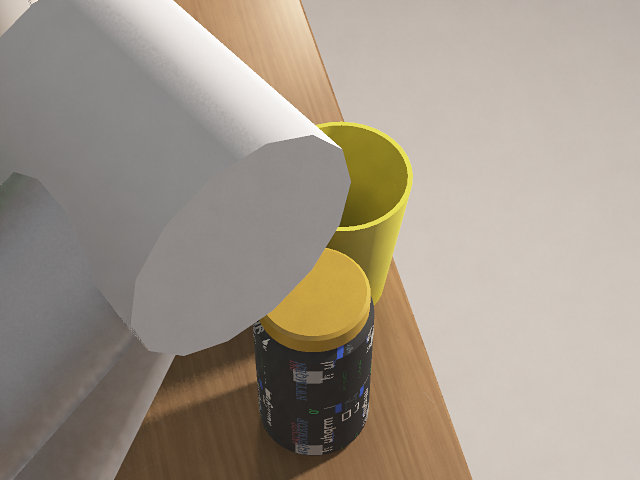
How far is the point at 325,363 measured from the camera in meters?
0.682

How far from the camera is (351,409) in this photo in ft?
2.417

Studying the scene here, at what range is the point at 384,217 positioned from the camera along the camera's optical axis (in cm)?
74.1

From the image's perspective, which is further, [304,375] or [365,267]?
[365,267]

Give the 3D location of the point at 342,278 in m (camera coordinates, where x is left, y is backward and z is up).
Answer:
(-0.012, -0.690, -0.021)

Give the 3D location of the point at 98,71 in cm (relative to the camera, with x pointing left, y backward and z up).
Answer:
(7.2, -40.7, 5.5)

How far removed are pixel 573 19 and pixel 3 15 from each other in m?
1.268

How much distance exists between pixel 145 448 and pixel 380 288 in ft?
0.602

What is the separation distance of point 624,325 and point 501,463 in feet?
0.875

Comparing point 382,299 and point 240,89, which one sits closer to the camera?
point 240,89

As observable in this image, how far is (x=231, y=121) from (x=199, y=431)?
0.421m

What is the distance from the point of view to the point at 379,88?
6.219ft

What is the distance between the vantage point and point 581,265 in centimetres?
169.5

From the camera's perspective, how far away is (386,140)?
779 mm

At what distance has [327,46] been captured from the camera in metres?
1.950

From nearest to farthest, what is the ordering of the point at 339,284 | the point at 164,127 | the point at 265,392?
the point at 164,127 → the point at 339,284 → the point at 265,392

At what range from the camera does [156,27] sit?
423 mm
